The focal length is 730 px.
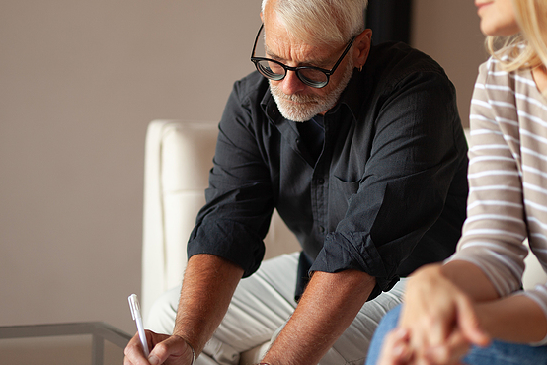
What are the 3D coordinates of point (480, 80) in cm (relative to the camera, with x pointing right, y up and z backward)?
(26, 13, -91)

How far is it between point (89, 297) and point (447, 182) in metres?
1.73

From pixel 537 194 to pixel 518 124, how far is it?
0.09 m

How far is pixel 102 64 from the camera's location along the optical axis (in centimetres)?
258

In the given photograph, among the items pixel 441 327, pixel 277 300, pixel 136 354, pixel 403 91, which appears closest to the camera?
pixel 441 327

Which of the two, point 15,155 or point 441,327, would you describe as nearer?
point 441,327

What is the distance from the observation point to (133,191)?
2.69 m

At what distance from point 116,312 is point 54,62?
36.6 inches

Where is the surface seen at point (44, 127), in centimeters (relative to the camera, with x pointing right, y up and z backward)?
(-78, 19, -253)

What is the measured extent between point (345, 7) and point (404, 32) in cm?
154

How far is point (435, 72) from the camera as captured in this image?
137cm

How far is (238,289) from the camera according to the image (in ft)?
5.70

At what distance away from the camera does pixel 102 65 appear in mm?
2579

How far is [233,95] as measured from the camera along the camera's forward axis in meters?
1.60

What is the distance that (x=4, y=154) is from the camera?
2485 millimetres

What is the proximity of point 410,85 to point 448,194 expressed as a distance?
281 millimetres

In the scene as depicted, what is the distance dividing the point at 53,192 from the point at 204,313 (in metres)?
1.42

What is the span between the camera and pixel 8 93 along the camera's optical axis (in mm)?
2465

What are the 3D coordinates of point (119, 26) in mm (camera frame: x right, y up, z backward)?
(-541, 554, -2588)

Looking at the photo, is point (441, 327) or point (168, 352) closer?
point (441, 327)

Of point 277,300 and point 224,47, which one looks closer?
point 277,300

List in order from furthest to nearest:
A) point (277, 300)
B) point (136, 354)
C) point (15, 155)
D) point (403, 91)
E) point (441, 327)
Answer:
1. point (15, 155)
2. point (277, 300)
3. point (403, 91)
4. point (136, 354)
5. point (441, 327)

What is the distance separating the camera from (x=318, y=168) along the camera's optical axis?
4.76ft
